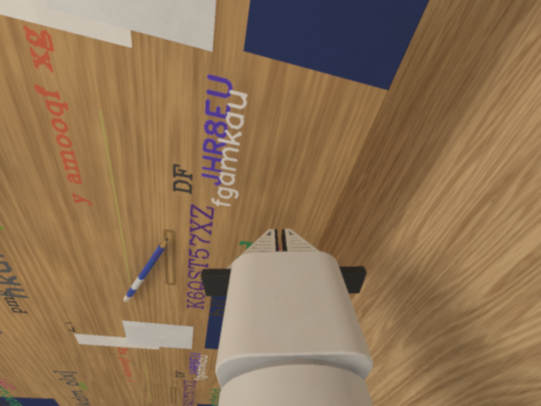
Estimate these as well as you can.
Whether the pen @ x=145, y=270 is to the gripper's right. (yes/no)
No.
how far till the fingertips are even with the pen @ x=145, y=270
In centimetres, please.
It's 2.2 centimetres.
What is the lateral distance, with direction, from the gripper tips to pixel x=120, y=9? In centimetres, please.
9.2 centimetres to the left, more or less.
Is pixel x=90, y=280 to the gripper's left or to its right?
Left, that's it.
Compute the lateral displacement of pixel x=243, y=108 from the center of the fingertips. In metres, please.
Just about 0.026 metres to the left.
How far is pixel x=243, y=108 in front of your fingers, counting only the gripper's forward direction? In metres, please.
It's 0.032 metres.
